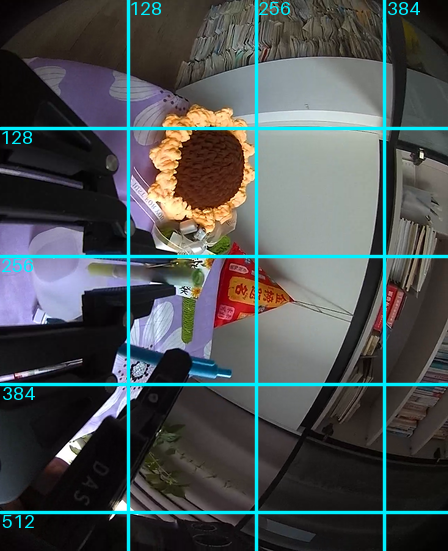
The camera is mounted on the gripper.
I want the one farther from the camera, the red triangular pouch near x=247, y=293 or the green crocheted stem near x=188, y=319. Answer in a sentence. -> That's the red triangular pouch.
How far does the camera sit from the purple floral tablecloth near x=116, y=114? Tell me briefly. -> 18.6 cm from the camera.
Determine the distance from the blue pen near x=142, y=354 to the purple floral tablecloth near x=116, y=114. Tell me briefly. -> Around 28.1 cm, point to point.
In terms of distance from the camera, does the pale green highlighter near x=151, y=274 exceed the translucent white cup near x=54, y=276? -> nope
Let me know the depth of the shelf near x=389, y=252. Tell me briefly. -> Estimated at 41.5 cm.
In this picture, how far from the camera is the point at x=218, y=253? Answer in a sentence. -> The depth is 41.8 cm.
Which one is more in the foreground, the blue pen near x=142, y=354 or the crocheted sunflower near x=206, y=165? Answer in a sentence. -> The closer one is the blue pen.
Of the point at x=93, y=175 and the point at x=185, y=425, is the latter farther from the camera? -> yep
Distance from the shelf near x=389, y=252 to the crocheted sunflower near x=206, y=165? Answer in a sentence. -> It comes to 48.4 cm.
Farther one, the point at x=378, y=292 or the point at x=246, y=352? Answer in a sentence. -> It would be the point at x=246, y=352.
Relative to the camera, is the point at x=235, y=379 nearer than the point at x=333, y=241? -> nope
